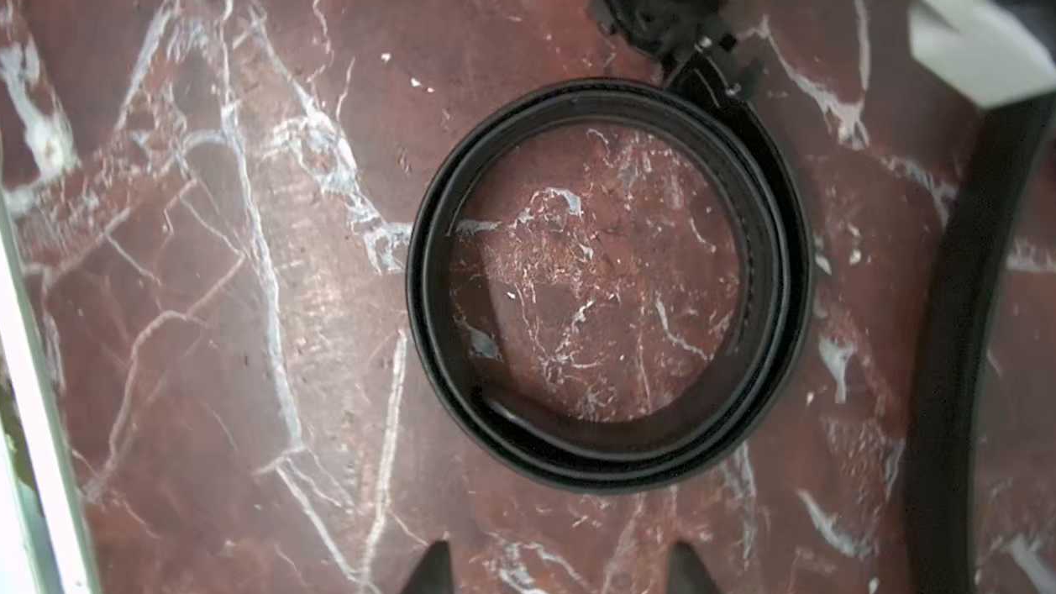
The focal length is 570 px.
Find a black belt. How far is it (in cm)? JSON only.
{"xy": [696, 113], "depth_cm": 19.9}
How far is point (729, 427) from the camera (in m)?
0.194
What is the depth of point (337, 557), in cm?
22.6
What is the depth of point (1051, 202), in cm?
23.3
